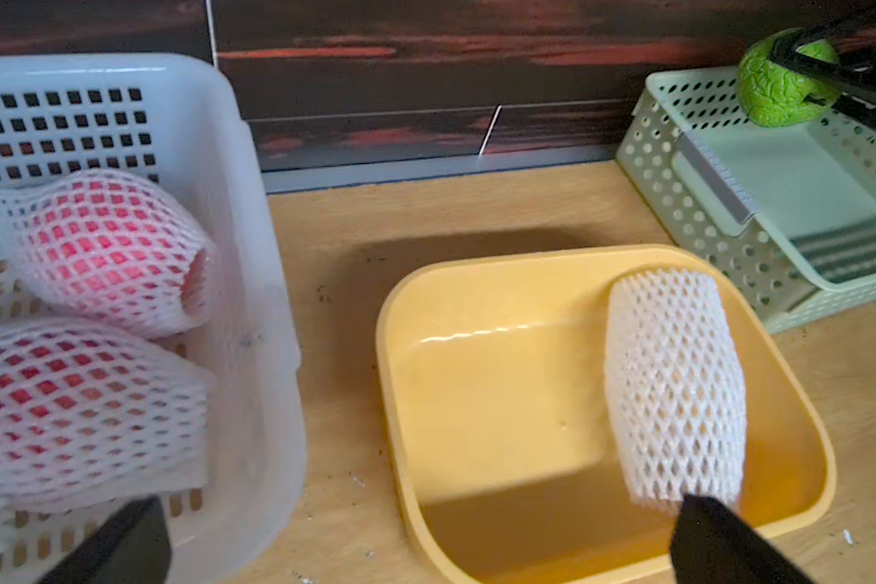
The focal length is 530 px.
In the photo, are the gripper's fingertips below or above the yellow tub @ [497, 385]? In the photo, the gripper's fingertips are below the yellow tub @ [497, 385].
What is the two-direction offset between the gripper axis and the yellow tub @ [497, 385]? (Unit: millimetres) Move 55 millimetres right and 150 millimetres down.
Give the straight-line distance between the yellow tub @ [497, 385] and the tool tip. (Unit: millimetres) Distance is 253 millimetres.
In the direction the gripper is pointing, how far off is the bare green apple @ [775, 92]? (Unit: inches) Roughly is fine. The bare green apple @ [775, 92]: 13 inches.
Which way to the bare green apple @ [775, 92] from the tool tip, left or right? Looks like right.
